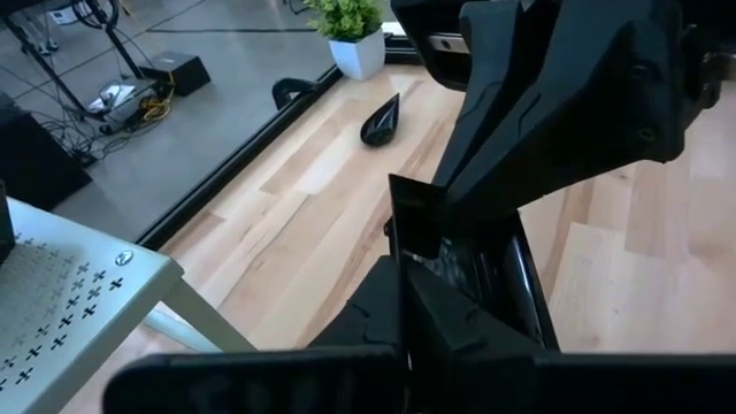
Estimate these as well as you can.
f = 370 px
(1) Give me the range from the camera to the point at <156, 189>.
A) 4139 mm
B) 2127 mm
C) 8054 mm
D) 1093 mm
Solution: B
(2) Which of the point at <269, 107> or the point at <645, 221> is the shorter distance from the camera?
A) the point at <645, 221>
B) the point at <269, 107>
Solution: A
(3) Tell me how far it is between the point at <645, 221> and the point at <156, 189>.
A) 1191 mm
B) 4567 mm
C) 2333 mm
D) 8941 mm
Solution: C
(4) Q: distance between the point at <460, 120> and the point at <465, 139>? Roughly is fine.
Solution: 10 mm.
